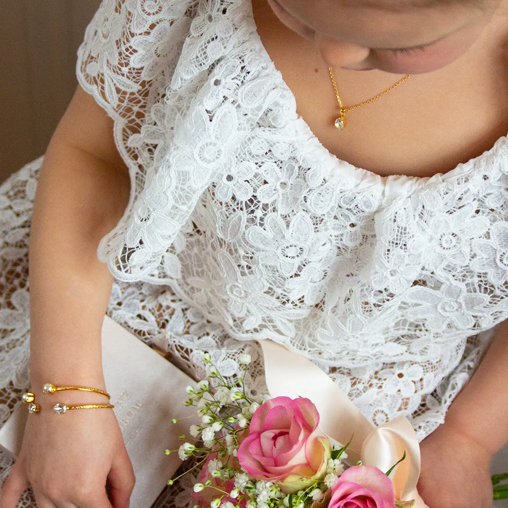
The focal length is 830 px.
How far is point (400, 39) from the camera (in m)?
0.358
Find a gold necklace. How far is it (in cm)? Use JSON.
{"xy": [344, 109], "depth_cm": 50.2}
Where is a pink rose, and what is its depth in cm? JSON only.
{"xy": [286, 444], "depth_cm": 45.1}
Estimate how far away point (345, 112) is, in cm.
50.3
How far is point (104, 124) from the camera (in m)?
0.565
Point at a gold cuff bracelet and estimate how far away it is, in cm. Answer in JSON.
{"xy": [85, 388], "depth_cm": 55.0}
